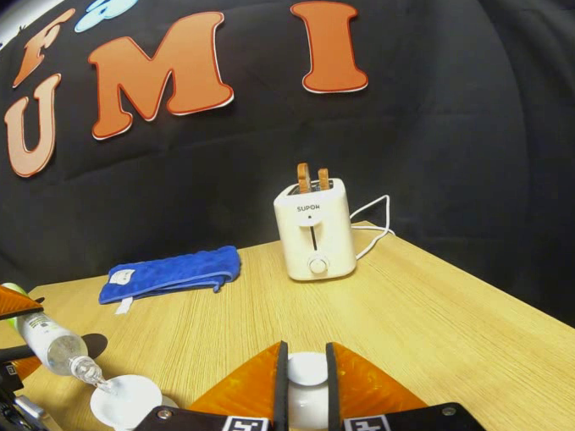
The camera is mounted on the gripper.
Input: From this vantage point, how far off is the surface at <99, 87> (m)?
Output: approx. 0.504 m
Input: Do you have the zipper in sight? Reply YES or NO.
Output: NO
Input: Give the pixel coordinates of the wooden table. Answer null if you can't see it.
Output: <453, 329>
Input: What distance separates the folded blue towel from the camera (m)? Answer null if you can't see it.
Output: approx. 0.543 m
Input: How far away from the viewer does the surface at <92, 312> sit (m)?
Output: approx. 0.437 m
